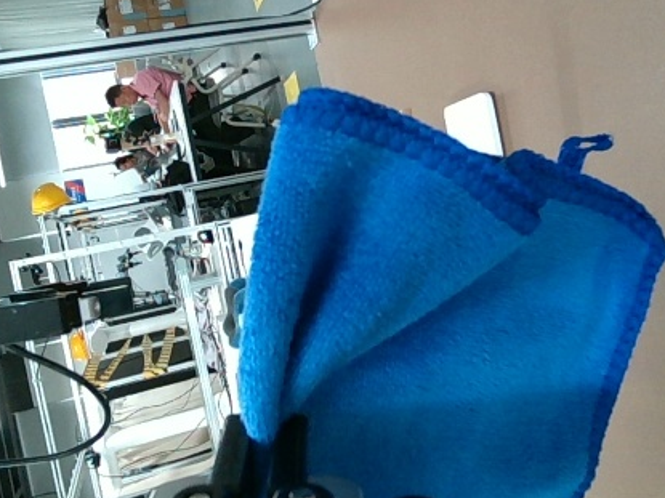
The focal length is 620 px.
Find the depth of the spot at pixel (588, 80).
615 mm

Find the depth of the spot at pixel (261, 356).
144 mm

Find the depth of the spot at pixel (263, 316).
145 mm

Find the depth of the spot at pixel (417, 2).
889 mm

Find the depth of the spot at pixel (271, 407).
146 mm

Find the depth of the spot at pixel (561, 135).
670 mm

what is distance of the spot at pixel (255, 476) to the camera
144 mm

